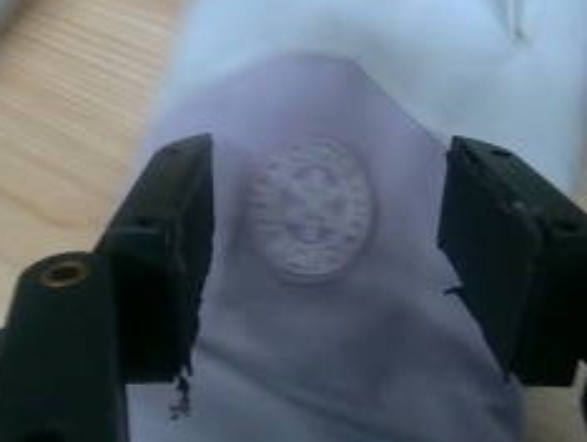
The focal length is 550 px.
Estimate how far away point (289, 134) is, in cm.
14.4
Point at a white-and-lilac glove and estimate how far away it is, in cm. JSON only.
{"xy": [395, 23], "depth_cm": 15.7}
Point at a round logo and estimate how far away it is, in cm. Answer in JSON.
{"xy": [309, 197], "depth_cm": 13.5}
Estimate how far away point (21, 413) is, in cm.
4.6
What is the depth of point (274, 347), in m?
0.114
